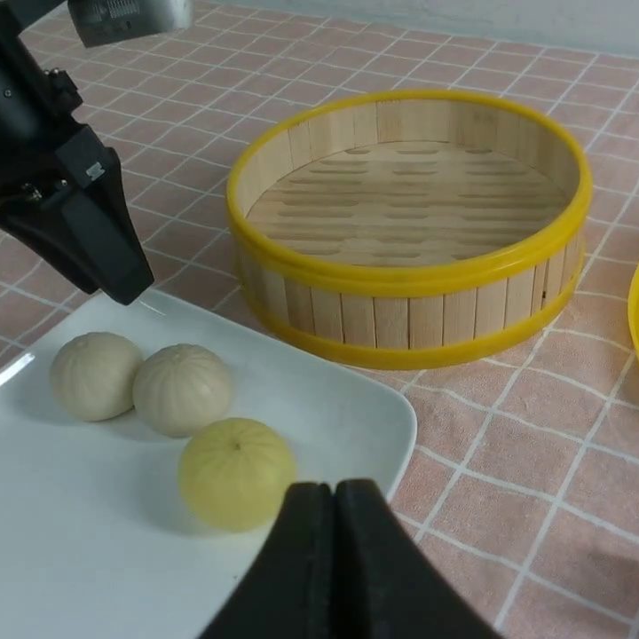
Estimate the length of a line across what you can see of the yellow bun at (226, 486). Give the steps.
Actual size ≈ 5.4 cm
Edges: (205, 524), (263, 423)
Size in pixels = √((263 − 205)² + (524 − 423)²) = 116 px
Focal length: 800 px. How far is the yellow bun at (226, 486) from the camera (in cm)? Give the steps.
Depth = focal length × actual size / size in pixels = 800 × 5.4 / 116 = 37.2 cm
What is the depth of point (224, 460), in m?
0.367
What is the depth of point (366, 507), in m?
0.100
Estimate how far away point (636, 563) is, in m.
0.340
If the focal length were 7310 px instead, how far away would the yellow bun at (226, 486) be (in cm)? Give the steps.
Depth = focal length × actual size / size in pixels = 7310 × 5.4 / 116 = 340.3 cm
